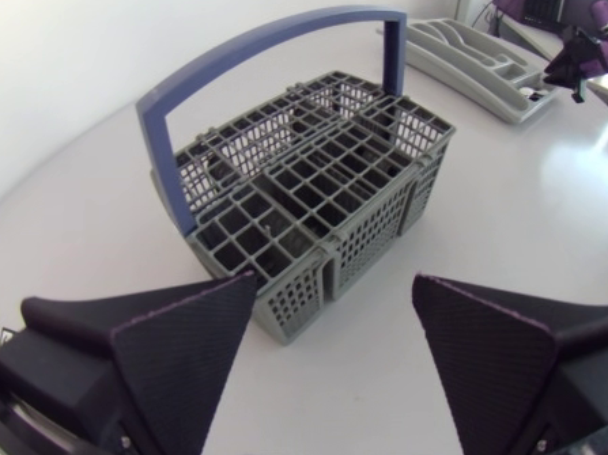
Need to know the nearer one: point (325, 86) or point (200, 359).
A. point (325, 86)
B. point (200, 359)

B. point (200, 359)

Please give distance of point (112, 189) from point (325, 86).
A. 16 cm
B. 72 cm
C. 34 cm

C. 34 cm

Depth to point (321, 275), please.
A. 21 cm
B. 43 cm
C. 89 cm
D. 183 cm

A. 21 cm

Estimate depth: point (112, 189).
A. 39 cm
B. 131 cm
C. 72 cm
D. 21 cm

A. 39 cm

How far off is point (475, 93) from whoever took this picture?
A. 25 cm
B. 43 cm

B. 43 cm

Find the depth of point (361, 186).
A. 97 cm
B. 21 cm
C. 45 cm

B. 21 cm

